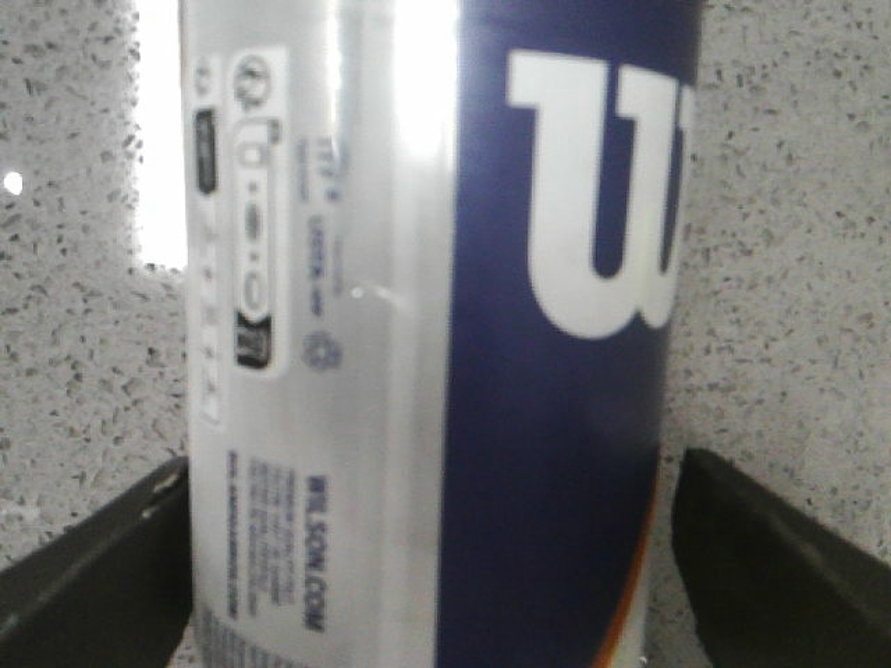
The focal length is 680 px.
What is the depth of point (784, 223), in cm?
15.1
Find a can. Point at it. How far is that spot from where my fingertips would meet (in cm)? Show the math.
Where the fingertips would meet: at (454, 504), depth ≈ 11.7 cm
Can: at (435, 187), depth ≈ 6.7 cm
Ahead = object depth - fingertip depth = 6.7 - 11.7 = -5.0 cm
Right of the fingertips ≈ -0.2 cm
Down from the fingertips ≈ -4.5 cm
Total distance = √(ahead² + right² + down²) = √((-5.0)² + (-0.2)² + (-4.5)²) = 6.7 cm
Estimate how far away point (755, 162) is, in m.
0.148
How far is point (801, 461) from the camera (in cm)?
16.2
